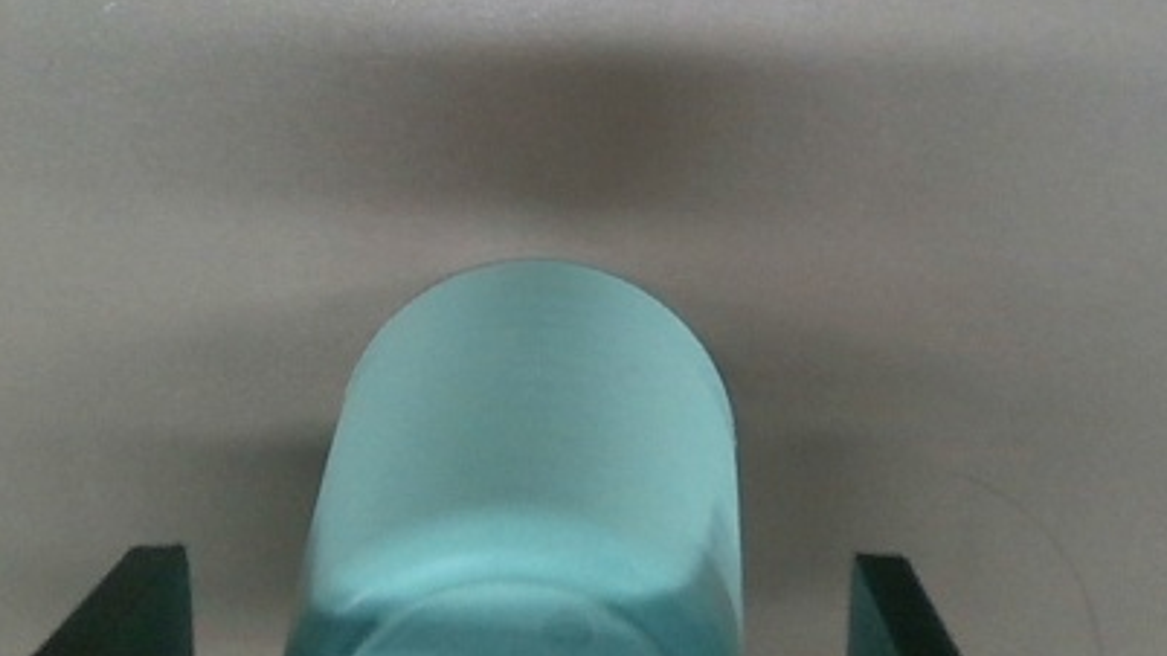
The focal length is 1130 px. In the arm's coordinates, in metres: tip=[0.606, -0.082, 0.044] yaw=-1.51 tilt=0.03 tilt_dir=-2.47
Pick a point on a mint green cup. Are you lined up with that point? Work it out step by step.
Mint green cup: pixel (512, 590)
Where the gripper would land: (531, 581)
Offset right in the picture ≈ -0.001 m
Offset up in the picture ≈ 0.018 m
Picture right, in the arm's axes = (cos(yaw), sin(yaw)) = (cos(-1.51), sin(-1.51)) = (0.061, -0.998)
Picture up, in the arm's axes = (-sin(yaw), cos(yaw)) = (0.998, 0.061)
Move = offset right * picture right + offset up * picture up = -0.001 * (0.061, -0.998) + 0.018 * (0.998, 0.061) = (0.018, 0.002) m
Goal = tip + move = (0.606, -0.082) + (0.018, 0.002) = (0.624, -0.080) m
Length of the move = sqrt(0.018^2 + 0.002^2) = 0.018 m
Lined up (within 0.02 m)? 0.018 < 0.02, so yes
